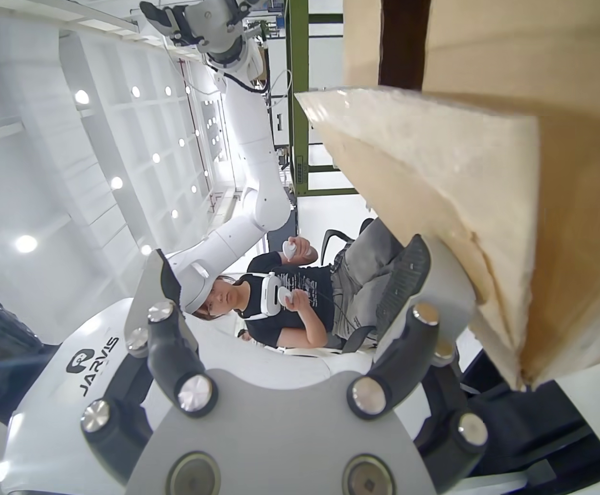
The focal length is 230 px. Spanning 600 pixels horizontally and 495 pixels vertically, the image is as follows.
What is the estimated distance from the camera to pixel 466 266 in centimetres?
8.4

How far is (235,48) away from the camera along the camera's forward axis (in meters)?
0.32

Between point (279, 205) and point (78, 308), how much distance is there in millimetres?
4850

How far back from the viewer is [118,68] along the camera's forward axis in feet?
13.35

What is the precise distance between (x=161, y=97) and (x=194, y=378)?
7489mm

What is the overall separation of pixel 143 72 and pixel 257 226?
22.517ft

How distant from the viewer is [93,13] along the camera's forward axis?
2.97m

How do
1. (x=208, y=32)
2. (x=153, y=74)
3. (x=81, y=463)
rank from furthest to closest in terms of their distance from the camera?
(x=153, y=74), (x=208, y=32), (x=81, y=463)

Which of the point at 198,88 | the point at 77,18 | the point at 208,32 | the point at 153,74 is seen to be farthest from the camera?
the point at 198,88

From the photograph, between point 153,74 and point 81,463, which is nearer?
point 81,463

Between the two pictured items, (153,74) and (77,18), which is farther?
(153,74)

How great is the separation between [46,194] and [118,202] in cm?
130.1

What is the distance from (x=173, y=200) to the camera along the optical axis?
573.5 cm

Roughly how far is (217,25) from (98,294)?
5.17m

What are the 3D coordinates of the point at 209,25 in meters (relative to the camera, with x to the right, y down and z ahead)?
(-0.119, -0.291, 0.264)

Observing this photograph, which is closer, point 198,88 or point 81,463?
point 81,463

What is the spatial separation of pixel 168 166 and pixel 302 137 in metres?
6.16

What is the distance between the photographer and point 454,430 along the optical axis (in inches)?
2.47

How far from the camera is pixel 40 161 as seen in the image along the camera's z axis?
3019 mm

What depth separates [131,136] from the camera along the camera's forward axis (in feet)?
14.61

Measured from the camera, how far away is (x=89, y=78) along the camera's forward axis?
3.52m

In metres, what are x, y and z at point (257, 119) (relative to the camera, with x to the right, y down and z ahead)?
(-0.085, -0.245, 0.417)

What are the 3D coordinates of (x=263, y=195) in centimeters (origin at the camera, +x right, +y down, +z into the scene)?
(-8.5, -11.6, 50.3)
